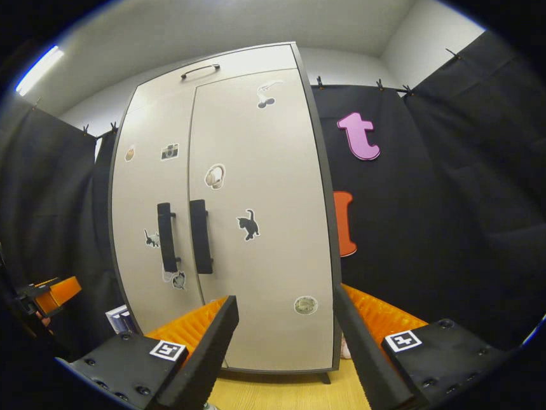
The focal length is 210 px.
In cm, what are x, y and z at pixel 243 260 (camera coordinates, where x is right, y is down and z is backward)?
(-5.6, 11.7, -36.3)

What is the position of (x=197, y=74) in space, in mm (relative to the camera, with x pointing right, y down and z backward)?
(-221, -427, -445)

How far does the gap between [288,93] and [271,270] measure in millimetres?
426

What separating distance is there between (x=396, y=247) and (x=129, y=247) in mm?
1014

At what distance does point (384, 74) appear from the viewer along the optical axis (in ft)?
4.610

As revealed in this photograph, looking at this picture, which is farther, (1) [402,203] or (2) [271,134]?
(1) [402,203]

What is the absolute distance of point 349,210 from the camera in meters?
0.869

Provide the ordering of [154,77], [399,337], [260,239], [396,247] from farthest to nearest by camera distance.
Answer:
[396,247]
[154,77]
[260,239]
[399,337]

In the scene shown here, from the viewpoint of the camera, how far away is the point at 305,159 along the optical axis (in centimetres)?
37.1

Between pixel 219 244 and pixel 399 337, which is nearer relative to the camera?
pixel 399 337

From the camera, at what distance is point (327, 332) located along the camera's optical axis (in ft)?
1.095

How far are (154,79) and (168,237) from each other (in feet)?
1.925

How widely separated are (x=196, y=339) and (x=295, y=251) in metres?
0.288

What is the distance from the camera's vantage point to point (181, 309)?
0.361 meters

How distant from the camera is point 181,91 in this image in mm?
441

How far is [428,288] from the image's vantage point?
720 millimetres

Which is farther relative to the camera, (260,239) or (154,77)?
(154,77)

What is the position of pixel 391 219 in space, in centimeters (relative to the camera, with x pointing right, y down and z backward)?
(54.5, 7.7, -82.4)

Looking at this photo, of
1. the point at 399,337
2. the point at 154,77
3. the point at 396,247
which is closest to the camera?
the point at 399,337

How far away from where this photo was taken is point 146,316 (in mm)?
365

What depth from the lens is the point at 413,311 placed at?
0.727 m

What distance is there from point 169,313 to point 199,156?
0.407 metres

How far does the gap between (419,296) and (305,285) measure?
859mm
